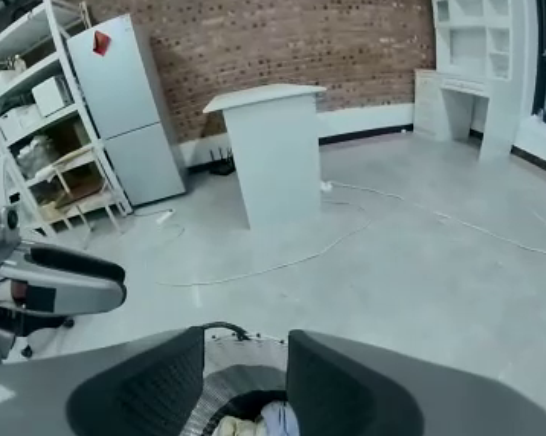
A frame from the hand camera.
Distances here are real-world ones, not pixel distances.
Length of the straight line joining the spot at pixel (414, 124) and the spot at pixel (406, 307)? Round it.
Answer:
Straight line: 2.5 meters.
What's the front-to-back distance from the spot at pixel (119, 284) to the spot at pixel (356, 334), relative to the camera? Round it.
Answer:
0.6 meters behind.
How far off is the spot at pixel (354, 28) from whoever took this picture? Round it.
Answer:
Estimated at 1.9 meters.
